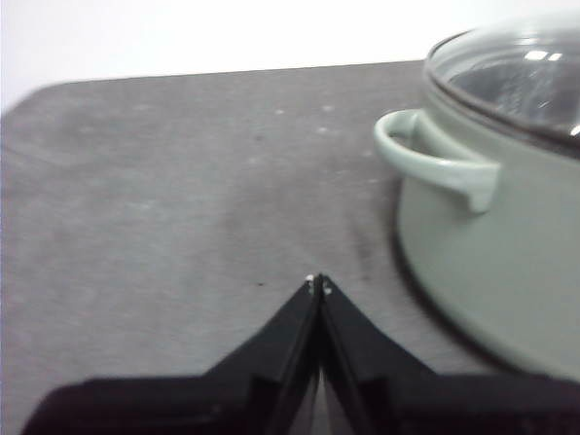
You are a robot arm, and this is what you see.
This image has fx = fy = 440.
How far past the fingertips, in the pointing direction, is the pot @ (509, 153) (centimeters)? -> It's 7.0 centimeters.
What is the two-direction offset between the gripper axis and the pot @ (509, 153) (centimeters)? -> It's 8.2 centimeters right and 2.5 centimeters up in the gripper's frame.
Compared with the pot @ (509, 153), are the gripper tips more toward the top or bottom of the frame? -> The gripper tips are closer to the bottom edge than the pot @ (509, 153).
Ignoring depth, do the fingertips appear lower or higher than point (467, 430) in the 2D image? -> In the 2D image, the fingertips appear higher than point (467, 430).
